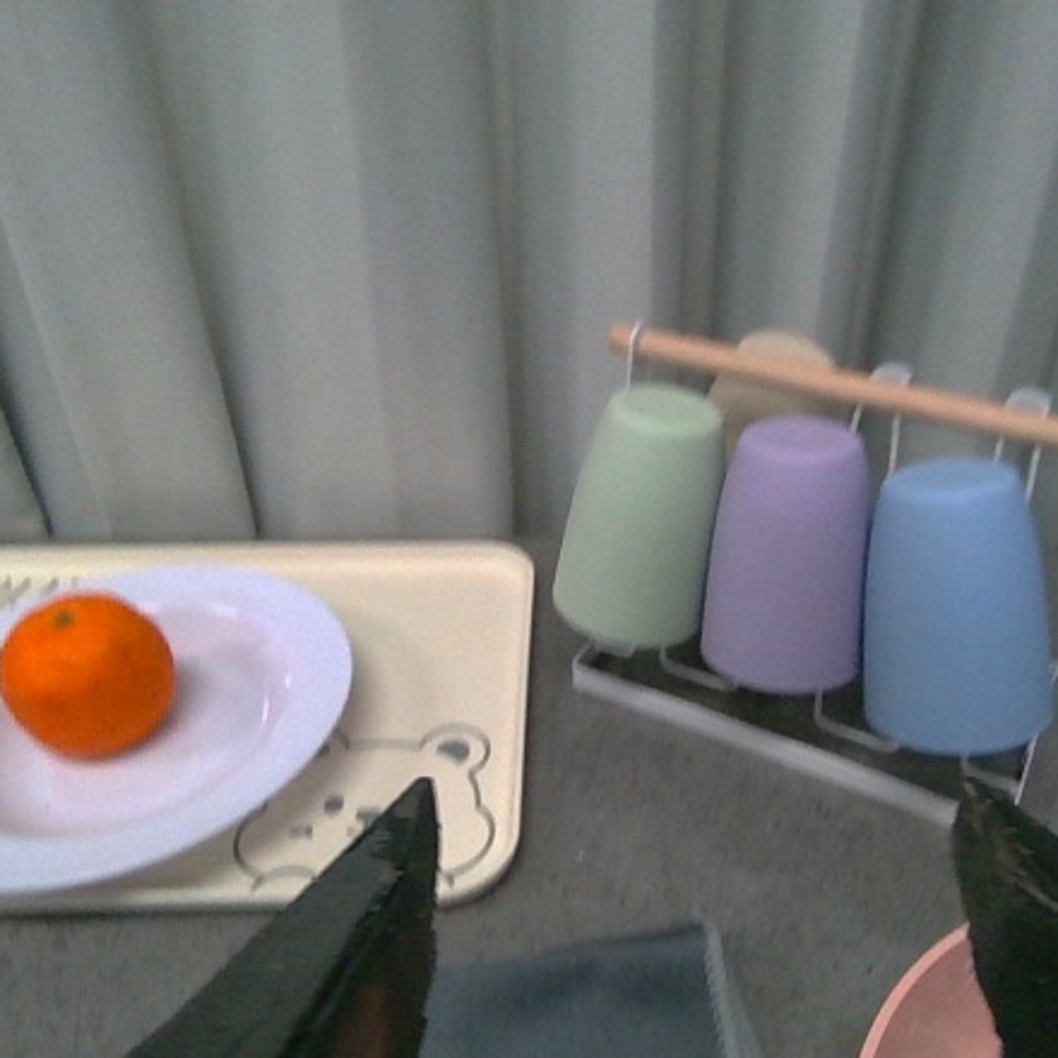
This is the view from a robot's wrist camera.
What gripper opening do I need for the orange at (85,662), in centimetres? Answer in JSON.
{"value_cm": 8.1}

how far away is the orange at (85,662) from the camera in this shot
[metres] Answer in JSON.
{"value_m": 0.439}

